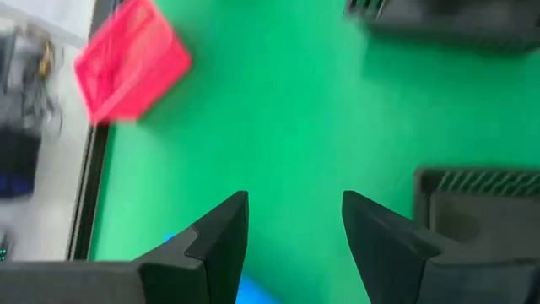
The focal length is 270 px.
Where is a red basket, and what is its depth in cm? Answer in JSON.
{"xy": [132, 62], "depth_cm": 41.4}
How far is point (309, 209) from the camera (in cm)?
27.6
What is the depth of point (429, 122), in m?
0.244
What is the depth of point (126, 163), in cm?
39.4
